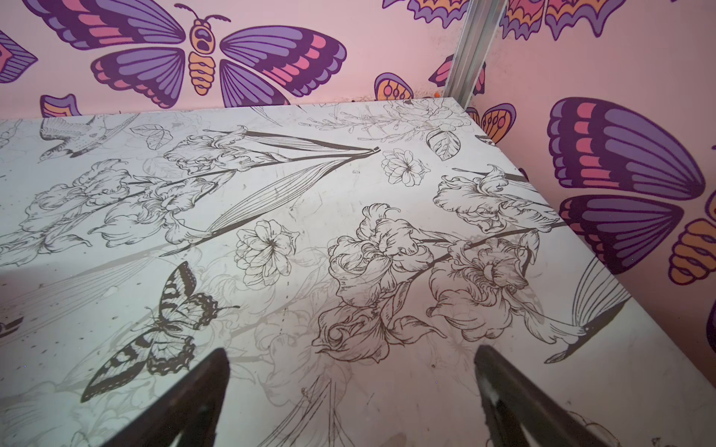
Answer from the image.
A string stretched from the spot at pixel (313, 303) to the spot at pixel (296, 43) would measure 35 cm.
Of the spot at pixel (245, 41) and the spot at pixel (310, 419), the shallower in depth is the spot at pixel (310, 419).
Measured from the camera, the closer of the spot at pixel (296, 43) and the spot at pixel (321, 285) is the spot at pixel (321, 285).
